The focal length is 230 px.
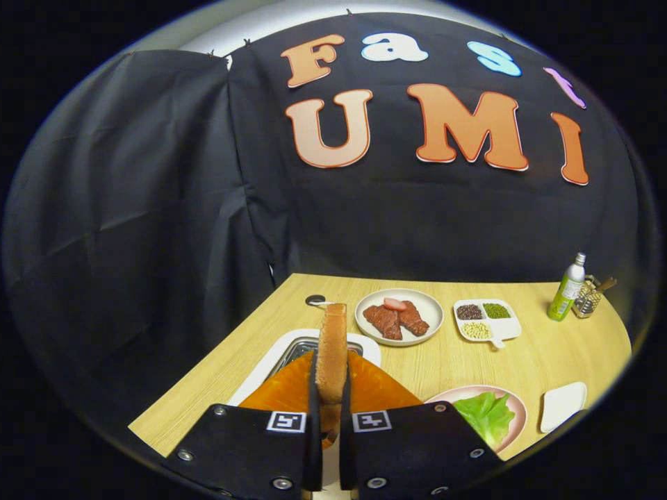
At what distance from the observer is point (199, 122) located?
24.06 inches

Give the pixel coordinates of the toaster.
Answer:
(297, 351)

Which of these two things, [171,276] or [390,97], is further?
[171,276]

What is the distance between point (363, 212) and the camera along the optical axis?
79.6cm

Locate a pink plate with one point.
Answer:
(515, 403)

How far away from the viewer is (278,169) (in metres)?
0.862

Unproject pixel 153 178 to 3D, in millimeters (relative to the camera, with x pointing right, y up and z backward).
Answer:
(-566, 271, -518)

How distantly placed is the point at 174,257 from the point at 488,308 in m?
0.966

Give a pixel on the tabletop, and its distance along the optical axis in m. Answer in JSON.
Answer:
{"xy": [449, 361], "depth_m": 0.348}

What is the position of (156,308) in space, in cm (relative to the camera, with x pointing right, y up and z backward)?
(-59.6, -21.9, -57.1)

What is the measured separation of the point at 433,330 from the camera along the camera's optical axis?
0.415 meters

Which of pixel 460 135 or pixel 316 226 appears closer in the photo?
pixel 460 135

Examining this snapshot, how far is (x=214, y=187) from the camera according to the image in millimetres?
746

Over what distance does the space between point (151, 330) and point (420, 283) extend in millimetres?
919

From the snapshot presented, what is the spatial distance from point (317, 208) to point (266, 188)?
243 millimetres

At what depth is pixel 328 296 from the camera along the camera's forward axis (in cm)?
62.9

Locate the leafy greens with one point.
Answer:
(486, 415)

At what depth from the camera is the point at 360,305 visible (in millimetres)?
537

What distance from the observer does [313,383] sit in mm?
94

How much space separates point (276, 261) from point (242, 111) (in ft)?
2.654

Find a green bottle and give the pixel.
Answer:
[566, 288]

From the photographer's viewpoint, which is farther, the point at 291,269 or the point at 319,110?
the point at 291,269

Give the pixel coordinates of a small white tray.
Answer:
[562,406]
